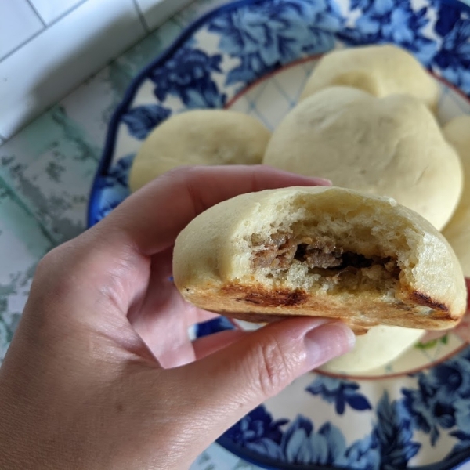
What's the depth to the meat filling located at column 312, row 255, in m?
Approximately 0.238 m.
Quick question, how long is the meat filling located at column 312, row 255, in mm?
47 mm end to end.
